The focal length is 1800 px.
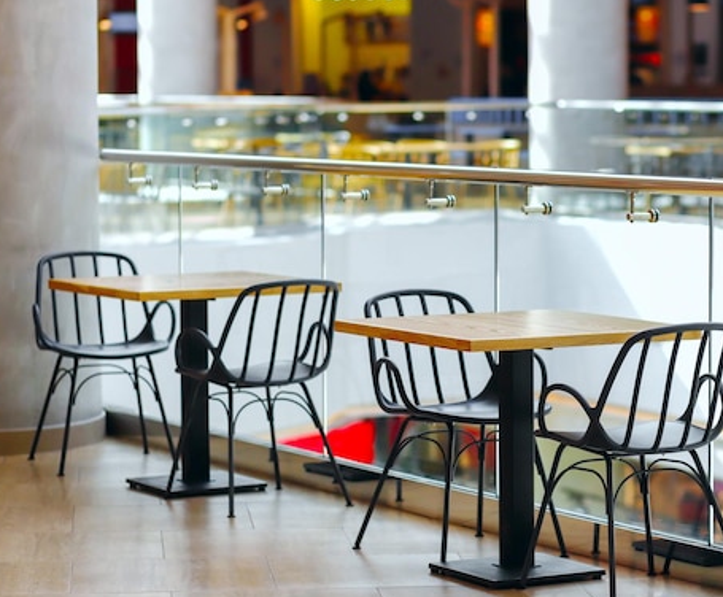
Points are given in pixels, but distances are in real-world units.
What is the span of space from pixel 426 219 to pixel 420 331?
2.63 m

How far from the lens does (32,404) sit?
747 centimetres

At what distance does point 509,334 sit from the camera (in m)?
4.84

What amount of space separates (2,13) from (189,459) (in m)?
2.04

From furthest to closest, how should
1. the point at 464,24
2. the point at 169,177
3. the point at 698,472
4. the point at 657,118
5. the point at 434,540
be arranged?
the point at 464,24 > the point at 657,118 > the point at 169,177 > the point at 434,540 > the point at 698,472

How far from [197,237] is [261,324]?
1268mm

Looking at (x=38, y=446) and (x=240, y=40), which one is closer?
(x=38, y=446)

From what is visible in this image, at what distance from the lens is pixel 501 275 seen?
613cm

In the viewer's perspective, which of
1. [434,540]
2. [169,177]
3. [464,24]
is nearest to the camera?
[434,540]

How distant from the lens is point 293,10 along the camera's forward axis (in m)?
29.2

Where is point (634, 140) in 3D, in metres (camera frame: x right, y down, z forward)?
(2.20, -1.27, 14.43)

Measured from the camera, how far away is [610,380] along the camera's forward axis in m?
4.53

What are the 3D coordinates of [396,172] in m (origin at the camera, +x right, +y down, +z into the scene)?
(0.13, -0.45, 6.43)

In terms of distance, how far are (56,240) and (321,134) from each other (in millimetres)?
7484

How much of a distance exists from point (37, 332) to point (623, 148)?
8518 millimetres

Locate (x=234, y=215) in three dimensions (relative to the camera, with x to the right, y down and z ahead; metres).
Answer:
(-0.69, -0.45, 9.76)

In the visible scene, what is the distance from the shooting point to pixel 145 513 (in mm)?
6188

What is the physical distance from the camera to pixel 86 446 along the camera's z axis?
760 centimetres

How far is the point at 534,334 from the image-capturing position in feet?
15.9

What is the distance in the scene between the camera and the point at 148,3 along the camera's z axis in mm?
20966

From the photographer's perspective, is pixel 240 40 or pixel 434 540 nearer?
pixel 434 540

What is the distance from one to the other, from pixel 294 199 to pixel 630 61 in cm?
1773

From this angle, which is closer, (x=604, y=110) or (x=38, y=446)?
(x=38, y=446)
